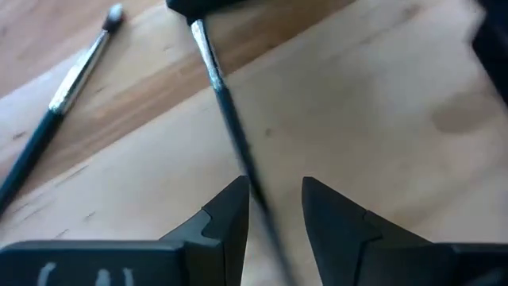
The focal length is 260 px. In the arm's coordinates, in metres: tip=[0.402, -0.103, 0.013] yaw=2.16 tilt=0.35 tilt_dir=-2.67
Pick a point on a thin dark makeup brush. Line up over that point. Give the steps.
Thin dark makeup brush: at (230, 119)
Going straight down, the gripper lands at: (278, 188)
Offset right in the picture ≈ -0.020 m
Offset up in the picture ≈ 0.031 m
Picture right, in the arm's axes = (cos(yaw), sin(yaw)) = (cos(2.16), sin(2.16)) = (-0.556, 0.831)
Picture up, in the arm's axes = (-sin(yaw), cos(yaw)) = (-0.831, -0.556)
Move = offset right × picture right + offset up × picture up = -0.020 × (-0.556, 0.831) + 0.031 × (-0.831, -0.556) = (-0.015, -0.034) m
Target = tip + move = (0.402, -0.103) + (-0.015, -0.034) = (0.387, -0.137) m
Length of the move = √((-0.015)² + (-0.034)²) = 0.037 m
Lined up already (within 0.02 m)? 0.037 ≥ 0.02, so no
